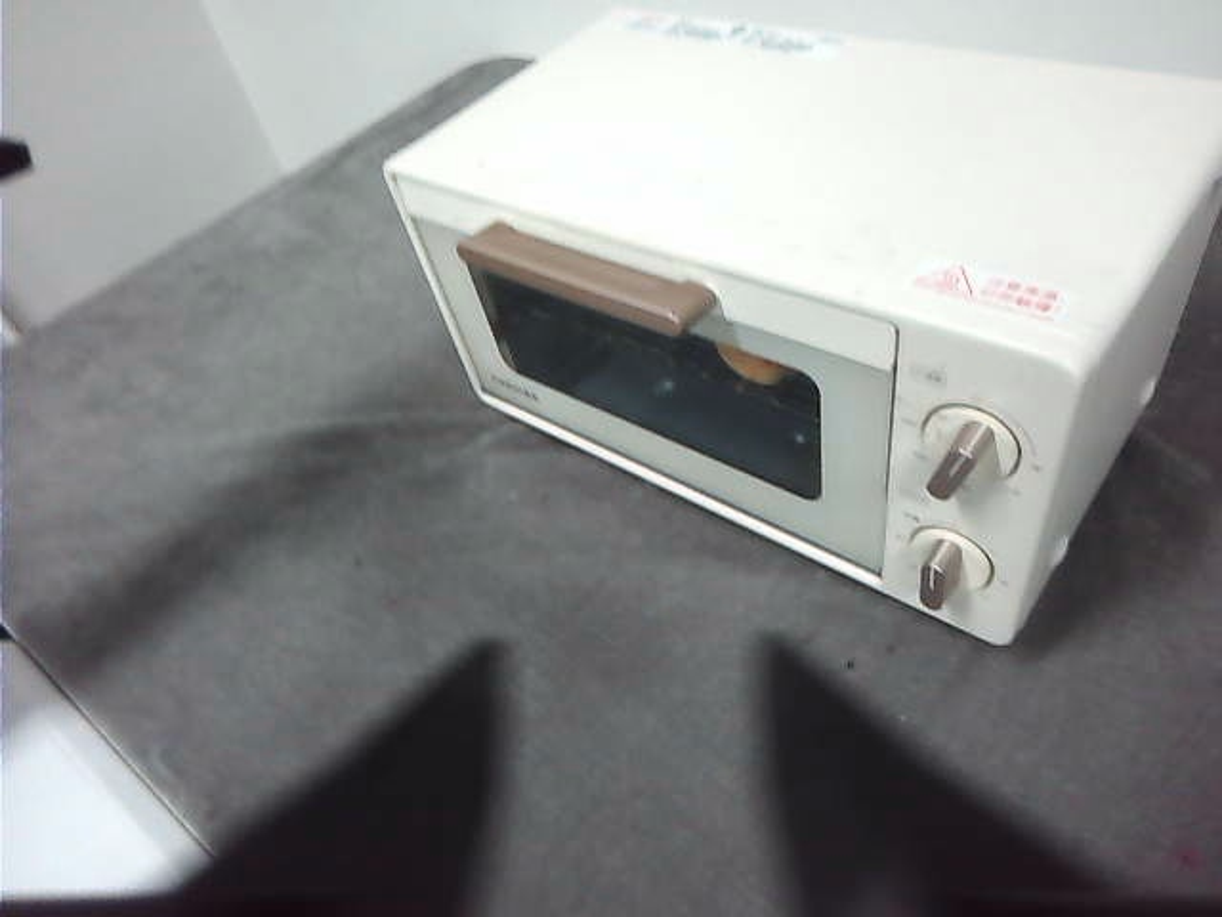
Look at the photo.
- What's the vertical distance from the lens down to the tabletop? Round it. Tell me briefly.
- It's 0.41 m up.
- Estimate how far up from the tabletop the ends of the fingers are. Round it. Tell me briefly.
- The tips are 0.30 m up.
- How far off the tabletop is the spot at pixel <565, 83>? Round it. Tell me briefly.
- Its height is 0.20 m.
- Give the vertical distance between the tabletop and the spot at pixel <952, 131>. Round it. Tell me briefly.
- It's 0.20 m up.
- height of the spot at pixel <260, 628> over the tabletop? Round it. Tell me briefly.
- It's 0.00 m up.
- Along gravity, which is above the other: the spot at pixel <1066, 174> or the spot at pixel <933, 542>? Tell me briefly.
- It's the spot at pixel <1066, 174>.
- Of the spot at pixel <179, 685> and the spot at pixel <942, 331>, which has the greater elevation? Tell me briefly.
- It's the spot at pixel <942, 331>.
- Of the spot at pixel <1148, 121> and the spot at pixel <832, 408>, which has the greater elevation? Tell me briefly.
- It's the spot at pixel <1148, 121>.
